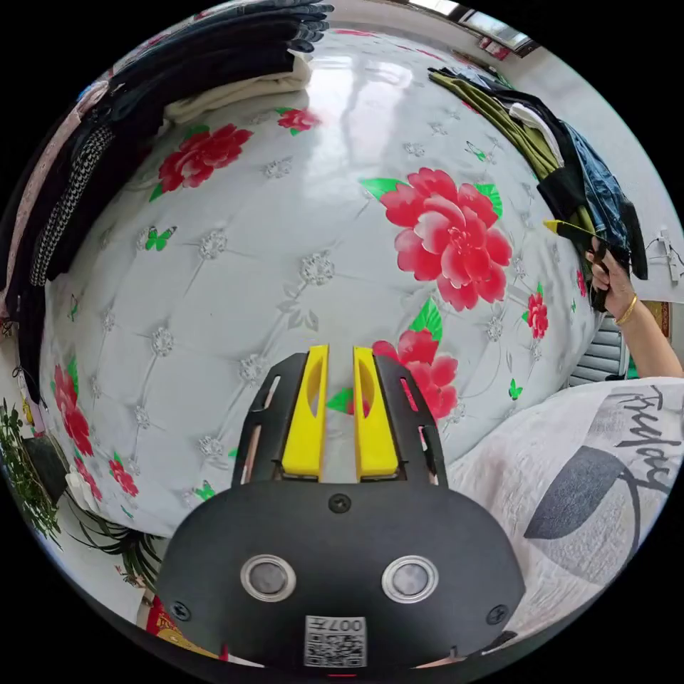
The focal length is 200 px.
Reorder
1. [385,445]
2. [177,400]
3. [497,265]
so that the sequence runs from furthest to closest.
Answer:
[497,265] > [177,400] > [385,445]

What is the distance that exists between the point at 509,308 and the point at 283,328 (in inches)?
11.08

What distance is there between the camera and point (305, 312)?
0.182 m

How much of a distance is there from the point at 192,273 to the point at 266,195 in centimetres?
11.4

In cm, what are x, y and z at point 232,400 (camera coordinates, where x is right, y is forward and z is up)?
(-11.2, 17.9, -5.3)

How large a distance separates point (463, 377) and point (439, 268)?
127 mm

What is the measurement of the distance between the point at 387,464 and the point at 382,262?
17.7 centimetres

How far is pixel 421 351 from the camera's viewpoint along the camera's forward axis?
0.199 meters

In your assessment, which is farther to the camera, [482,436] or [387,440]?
[482,436]

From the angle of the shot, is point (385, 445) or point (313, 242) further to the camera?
point (313, 242)

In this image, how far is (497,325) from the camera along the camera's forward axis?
0.210m

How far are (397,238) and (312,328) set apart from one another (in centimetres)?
12.8

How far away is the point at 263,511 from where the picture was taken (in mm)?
42

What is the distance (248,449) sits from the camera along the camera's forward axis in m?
0.064

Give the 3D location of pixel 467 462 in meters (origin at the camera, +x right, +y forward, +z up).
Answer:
(0.166, 0.214, -0.155)

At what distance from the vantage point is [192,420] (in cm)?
17.3

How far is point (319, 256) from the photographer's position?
180 millimetres

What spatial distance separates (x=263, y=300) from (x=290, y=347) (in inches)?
2.01

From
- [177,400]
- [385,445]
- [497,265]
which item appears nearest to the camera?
[385,445]

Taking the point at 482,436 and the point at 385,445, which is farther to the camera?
the point at 482,436

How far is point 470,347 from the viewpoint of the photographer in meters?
0.206

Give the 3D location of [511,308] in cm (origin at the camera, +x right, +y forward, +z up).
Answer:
(22.5, 21.2, 5.2)

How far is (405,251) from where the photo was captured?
0.188m
